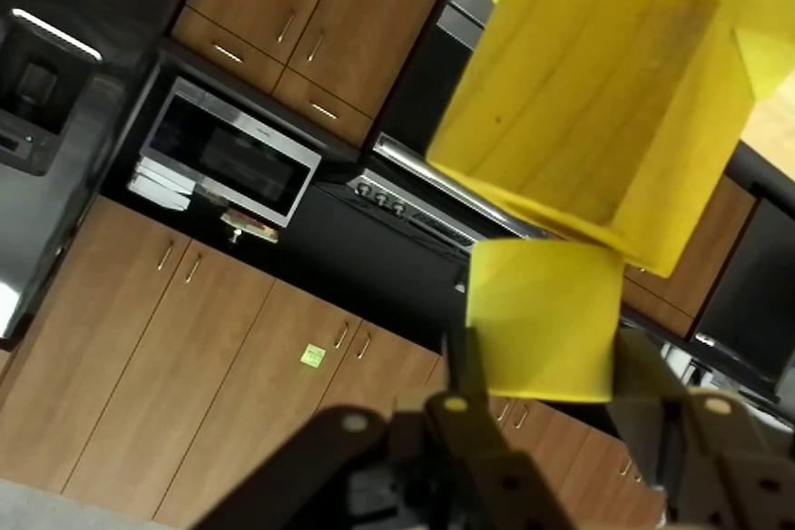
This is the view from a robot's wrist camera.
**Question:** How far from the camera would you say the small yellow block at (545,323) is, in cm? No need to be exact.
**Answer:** 15 centimetres

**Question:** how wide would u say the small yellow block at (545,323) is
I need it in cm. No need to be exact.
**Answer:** 4 centimetres

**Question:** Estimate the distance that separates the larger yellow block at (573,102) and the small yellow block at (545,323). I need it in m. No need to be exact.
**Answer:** 0.05 metres

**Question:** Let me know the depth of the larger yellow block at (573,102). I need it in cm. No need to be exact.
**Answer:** 14 centimetres

